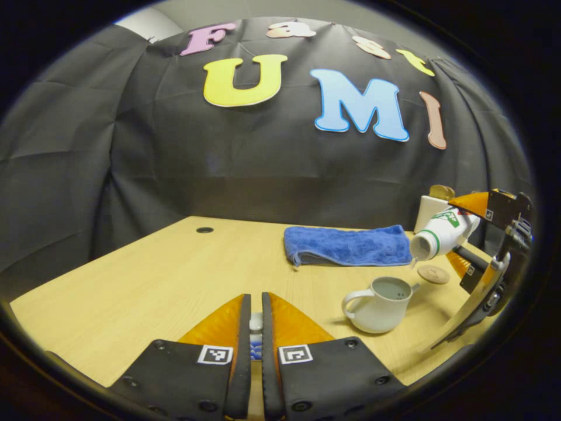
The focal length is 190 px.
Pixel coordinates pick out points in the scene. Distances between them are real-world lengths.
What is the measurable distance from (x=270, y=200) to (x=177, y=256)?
1.214 ft

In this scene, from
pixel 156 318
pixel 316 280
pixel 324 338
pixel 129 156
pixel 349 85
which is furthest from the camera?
pixel 129 156

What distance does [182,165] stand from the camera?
608 millimetres

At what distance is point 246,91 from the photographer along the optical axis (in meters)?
0.516

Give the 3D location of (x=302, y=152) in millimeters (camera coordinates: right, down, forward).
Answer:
(74, -206, 573)

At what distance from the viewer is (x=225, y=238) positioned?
0.476m

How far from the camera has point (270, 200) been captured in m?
0.629

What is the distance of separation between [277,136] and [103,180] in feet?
2.518

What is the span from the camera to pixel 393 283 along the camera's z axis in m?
0.182

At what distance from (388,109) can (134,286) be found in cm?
86.0

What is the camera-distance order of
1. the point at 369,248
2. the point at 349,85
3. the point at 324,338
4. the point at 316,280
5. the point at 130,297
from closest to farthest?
1. the point at 324,338
2. the point at 130,297
3. the point at 316,280
4. the point at 369,248
5. the point at 349,85

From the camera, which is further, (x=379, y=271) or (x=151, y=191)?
(x=151, y=191)

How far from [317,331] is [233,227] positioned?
0.533 meters

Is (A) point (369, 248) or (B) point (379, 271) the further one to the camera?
(A) point (369, 248)

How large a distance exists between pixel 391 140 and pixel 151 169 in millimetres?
908

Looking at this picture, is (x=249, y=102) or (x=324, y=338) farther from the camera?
(x=249, y=102)

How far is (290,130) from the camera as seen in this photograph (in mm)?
555

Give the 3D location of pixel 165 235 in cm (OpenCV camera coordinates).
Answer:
(-31.5, 7.9, 44.8)

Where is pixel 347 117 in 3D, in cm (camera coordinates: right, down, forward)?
(22.9, -34.4, 52.3)

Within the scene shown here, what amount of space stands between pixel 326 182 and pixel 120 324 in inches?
24.98

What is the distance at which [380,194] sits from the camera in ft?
1.917

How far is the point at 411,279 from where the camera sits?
10.67 inches

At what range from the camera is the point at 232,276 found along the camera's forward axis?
0.949 ft
